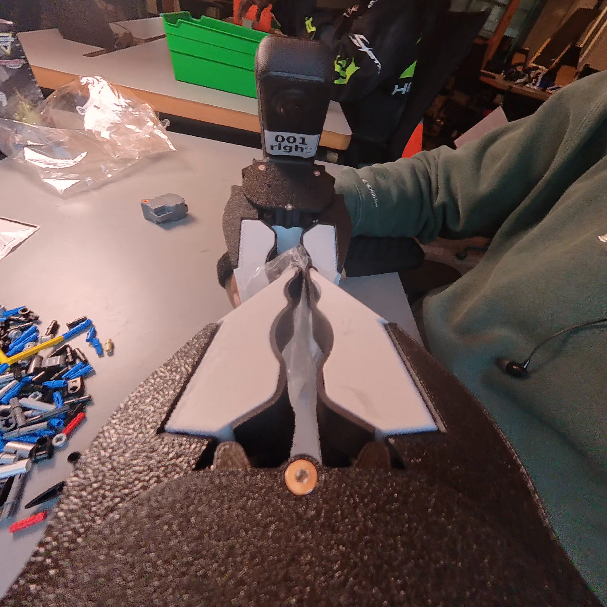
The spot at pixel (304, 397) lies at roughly 25.1 centimetres from the camera.
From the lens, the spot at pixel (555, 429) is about 20.2 centimetres away.
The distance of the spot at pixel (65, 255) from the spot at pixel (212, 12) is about 405.0 centimetres.
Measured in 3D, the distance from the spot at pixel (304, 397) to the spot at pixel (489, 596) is 21.8 centimetres.
